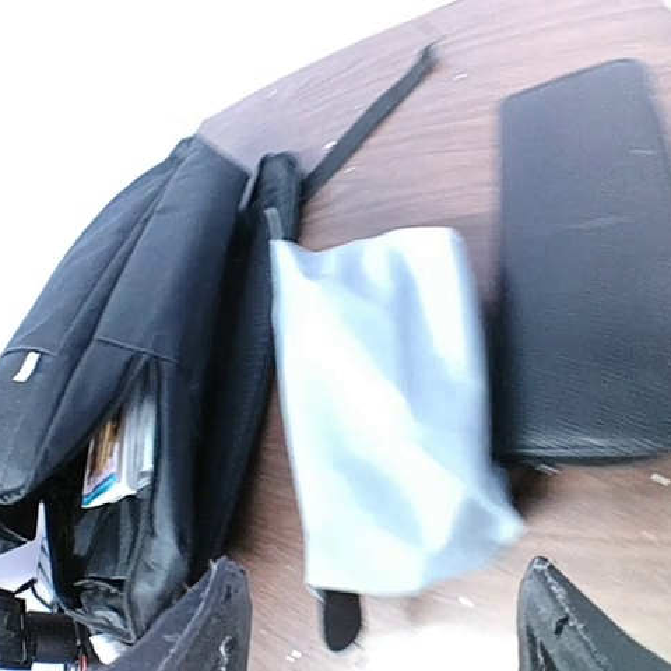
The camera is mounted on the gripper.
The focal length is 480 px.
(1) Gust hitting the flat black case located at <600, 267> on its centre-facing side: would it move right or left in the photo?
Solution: Right
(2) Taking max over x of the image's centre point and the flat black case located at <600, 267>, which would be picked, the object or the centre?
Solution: The object
